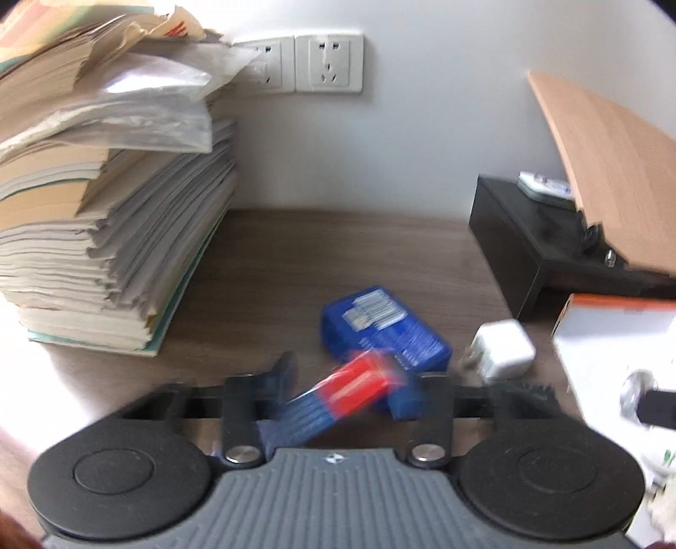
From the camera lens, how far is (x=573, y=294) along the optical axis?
0.216 meters

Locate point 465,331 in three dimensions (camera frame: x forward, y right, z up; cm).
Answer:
(25.5, 11.1, -3.7)

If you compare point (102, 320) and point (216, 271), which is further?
point (216, 271)

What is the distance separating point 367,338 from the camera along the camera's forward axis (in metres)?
0.209

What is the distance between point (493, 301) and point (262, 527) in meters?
0.298

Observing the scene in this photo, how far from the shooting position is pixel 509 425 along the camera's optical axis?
2.53 inches

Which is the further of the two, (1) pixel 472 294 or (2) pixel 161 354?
(1) pixel 472 294

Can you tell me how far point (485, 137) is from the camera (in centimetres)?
35.0

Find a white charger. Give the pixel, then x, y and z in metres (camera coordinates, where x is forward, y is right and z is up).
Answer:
(502, 348), at (0.205, 0.120, -0.044)

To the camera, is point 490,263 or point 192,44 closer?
point 192,44

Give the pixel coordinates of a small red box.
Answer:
(359, 381)

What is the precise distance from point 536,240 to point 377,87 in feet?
0.854

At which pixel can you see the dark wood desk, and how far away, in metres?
[295, 262], 0.333 metres

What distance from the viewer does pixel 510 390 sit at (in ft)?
0.283

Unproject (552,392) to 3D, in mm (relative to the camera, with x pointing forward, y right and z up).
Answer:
(178, 154, -74)

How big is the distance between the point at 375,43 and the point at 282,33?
0.380 ft

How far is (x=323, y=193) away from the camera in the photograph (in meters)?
0.428

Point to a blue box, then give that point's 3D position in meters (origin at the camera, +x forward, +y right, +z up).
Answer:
[382,327], at (0.216, 0.031, -0.027)

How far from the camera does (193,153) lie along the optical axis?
0.265m

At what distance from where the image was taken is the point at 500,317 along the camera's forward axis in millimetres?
268

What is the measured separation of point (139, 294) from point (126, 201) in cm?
6.5
